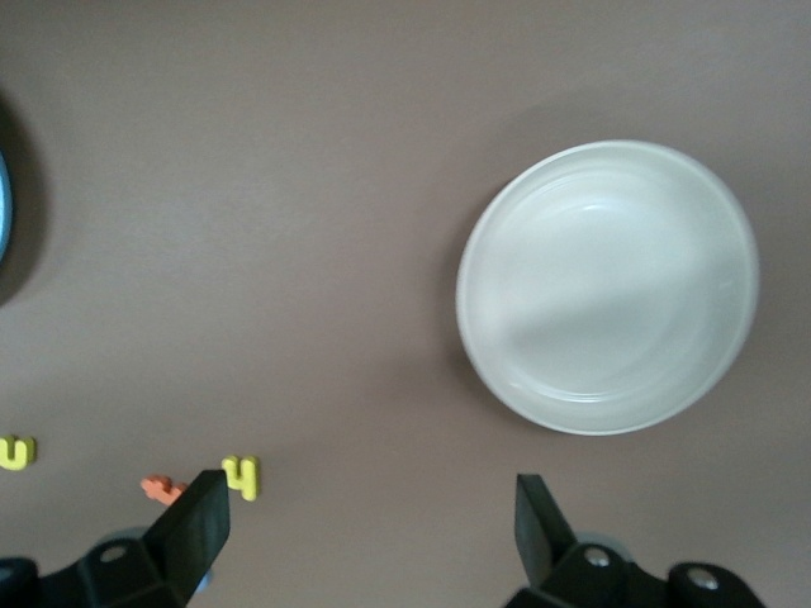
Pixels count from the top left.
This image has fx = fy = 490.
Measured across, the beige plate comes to 7.9 inches.
